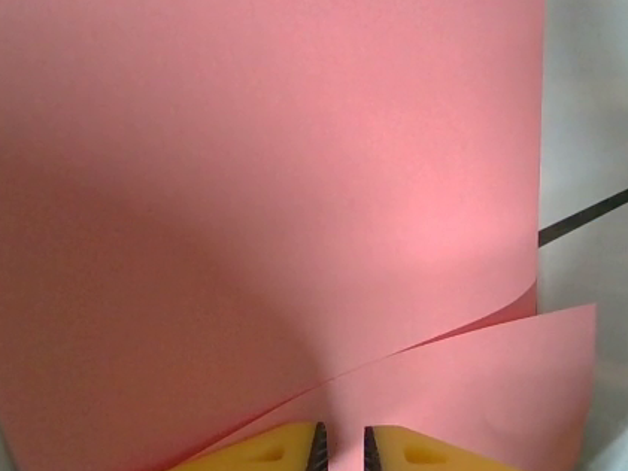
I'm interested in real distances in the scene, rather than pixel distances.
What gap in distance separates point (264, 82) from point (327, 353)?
1.70 inches

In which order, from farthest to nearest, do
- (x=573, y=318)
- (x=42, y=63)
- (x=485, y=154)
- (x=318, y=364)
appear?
(x=573, y=318)
(x=485, y=154)
(x=318, y=364)
(x=42, y=63)

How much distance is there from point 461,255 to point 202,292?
0.183 ft

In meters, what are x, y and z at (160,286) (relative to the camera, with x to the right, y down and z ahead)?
(-0.019, 0.007, 0.075)

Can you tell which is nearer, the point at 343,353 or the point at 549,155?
the point at 343,353

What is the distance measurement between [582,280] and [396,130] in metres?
0.081

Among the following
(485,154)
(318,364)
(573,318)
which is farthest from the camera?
(573,318)

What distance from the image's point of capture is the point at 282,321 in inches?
3.48

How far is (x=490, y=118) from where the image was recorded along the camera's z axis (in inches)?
4.50

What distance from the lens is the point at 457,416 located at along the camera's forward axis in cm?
11.9

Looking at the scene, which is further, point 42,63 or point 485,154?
point 485,154

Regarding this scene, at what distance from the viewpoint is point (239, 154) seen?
80mm

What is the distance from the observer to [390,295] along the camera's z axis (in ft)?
0.336

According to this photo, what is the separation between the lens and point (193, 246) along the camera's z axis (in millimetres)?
77

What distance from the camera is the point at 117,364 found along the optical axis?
73mm

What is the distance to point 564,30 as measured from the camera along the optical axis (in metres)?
0.127

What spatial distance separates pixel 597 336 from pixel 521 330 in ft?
0.142

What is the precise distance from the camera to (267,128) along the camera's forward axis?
82 millimetres

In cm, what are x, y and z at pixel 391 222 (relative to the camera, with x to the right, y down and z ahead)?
(1.3, -0.2, 10.0)

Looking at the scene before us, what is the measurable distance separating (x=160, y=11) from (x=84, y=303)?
36 mm

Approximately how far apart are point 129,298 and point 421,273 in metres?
0.054

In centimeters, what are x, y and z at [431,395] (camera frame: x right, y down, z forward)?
(2.3, 3.1, 11.3)

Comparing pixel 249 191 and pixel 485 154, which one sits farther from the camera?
pixel 485 154
